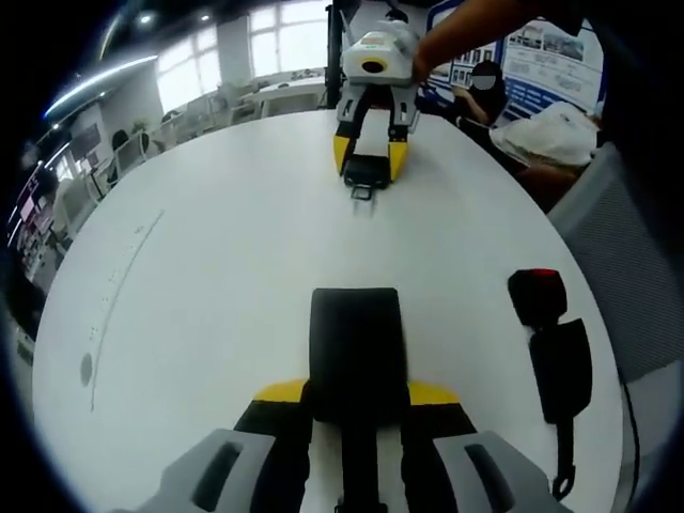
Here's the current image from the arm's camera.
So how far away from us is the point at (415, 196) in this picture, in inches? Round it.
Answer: approximately 9 in
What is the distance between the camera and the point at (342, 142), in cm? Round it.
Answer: approximately 24 cm
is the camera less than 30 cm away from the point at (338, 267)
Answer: yes
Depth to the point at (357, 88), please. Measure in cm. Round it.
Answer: approximately 21 cm
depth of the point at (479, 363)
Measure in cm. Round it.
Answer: approximately 13 cm
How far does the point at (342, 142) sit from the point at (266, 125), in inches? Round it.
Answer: approximately 15 in
